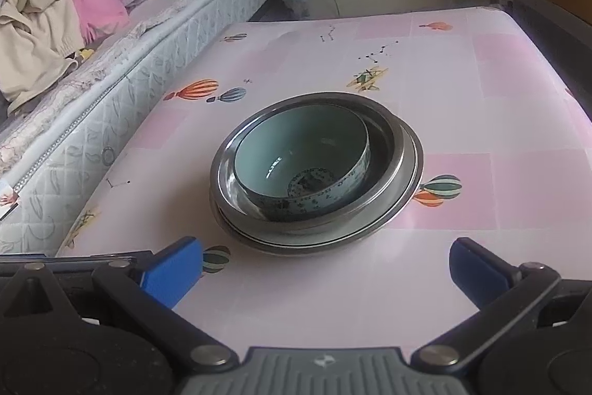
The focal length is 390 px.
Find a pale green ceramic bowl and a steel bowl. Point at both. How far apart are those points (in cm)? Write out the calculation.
Pale green ceramic bowl: at (304, 161), depth ≈ 36.8 cm
Steel bowl: at (384, 145), depth ≈ 32.3 cm
Difference in the image plane ≈ 7.1 cm
Depth difference = 36.8 − 32.3 = 4.5 cm
Distance = √(difference in the image plane² + depth difference²) = √(7.1² + 4.5²) = 8.4 cm
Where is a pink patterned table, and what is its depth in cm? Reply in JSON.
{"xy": [501, 124], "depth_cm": 39.8}
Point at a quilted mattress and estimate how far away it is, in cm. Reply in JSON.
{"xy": [112, 103], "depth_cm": 80.4}
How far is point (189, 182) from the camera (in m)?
0.43
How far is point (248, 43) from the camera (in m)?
0.72
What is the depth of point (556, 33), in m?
0.86
